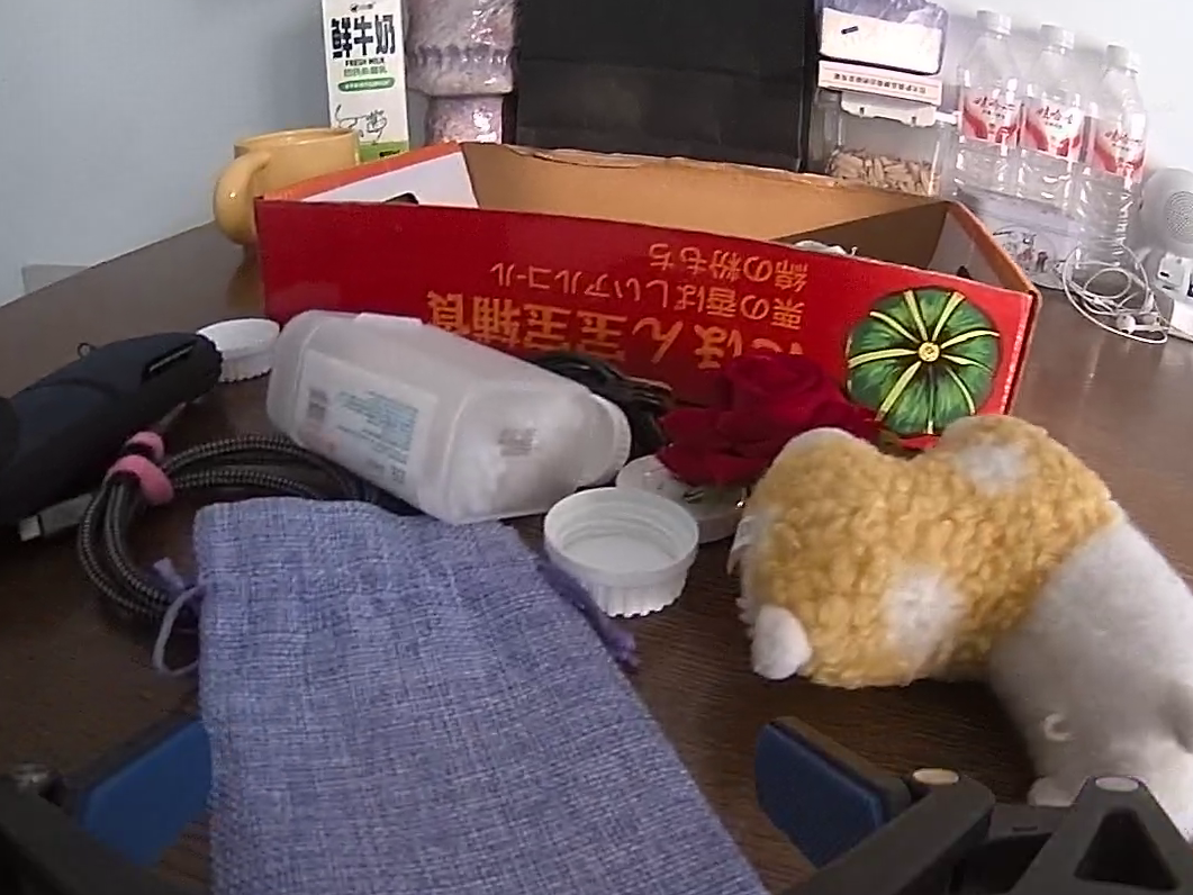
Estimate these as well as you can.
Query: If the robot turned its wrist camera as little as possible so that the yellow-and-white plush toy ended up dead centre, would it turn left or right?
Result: right
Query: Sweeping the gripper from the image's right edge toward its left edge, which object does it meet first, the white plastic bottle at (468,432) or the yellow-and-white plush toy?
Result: the yellow-and-white plush toy
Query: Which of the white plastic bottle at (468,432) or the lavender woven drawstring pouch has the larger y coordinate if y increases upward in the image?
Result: the white plastic bottle
